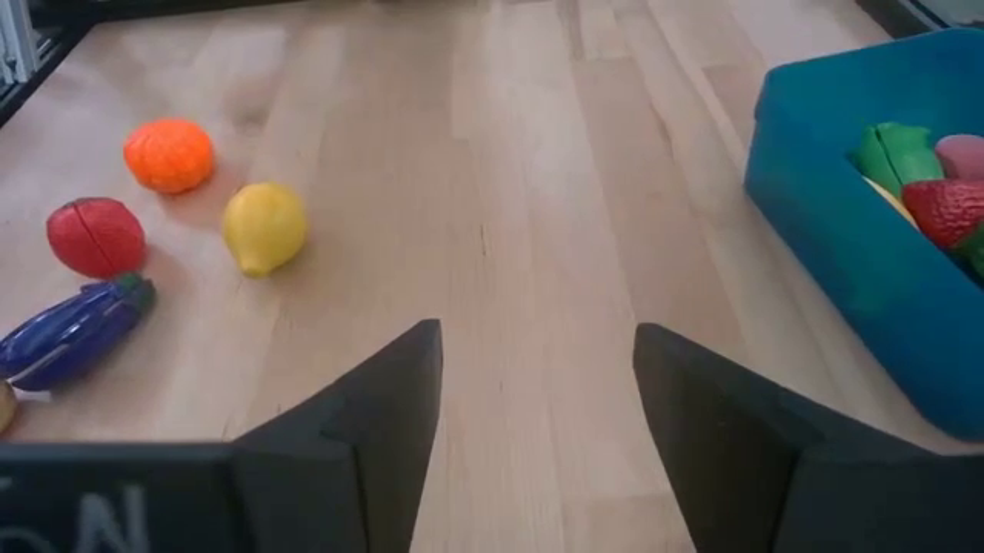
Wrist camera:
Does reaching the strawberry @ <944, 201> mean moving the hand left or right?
right
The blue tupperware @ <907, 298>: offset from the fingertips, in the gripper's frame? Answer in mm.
162 mm right, then 26 mm down, then 93 mm forward
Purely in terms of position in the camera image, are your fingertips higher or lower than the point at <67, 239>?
lower
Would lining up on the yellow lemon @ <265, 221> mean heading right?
no
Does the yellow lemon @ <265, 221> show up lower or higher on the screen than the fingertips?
higher
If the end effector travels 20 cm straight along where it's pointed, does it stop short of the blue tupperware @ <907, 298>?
no
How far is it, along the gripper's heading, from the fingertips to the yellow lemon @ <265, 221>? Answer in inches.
6.4 in
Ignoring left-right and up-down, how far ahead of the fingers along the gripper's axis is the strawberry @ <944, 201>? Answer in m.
0.124 m
